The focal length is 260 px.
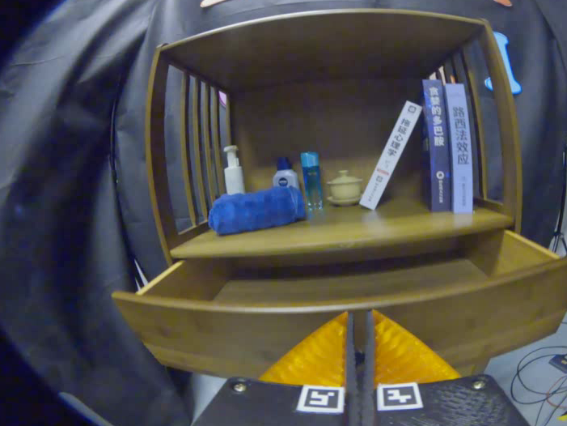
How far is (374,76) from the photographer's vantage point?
579mm

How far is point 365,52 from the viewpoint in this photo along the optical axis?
0.433m

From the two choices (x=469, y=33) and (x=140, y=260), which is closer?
(x=469, y=33)

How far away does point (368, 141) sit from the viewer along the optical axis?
0.629m

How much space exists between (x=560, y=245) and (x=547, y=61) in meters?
1.043

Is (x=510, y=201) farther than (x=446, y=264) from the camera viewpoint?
No

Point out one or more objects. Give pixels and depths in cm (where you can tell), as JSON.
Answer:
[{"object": "blue bottle", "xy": [311, 181], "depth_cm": 60.3}, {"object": "pump bottle", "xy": [234, 171], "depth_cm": 61.7}, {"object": "lidded cup", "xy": [344, 188], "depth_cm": 56.9}, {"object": "wooden drawer", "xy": [355, 301]}, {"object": "leaning white book", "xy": [391, 154], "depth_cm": 46.6}, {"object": "countertop", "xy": [355, 228], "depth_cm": 39.0}]

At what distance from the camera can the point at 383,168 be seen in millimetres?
478

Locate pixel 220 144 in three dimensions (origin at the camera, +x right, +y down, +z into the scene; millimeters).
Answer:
(-161, -184, 613)

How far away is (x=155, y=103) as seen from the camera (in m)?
0.341

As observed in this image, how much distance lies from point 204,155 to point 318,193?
0.919 feet

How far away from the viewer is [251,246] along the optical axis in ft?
1.234

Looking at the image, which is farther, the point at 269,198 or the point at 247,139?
the point at 247,139

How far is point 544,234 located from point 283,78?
49.12 inches

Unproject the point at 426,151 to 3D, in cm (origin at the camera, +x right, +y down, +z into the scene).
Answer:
(26.2, -13.5, 43.2)

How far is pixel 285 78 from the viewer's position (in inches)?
23.11

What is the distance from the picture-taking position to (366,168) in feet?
2.108

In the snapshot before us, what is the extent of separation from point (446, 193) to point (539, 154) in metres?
0.662
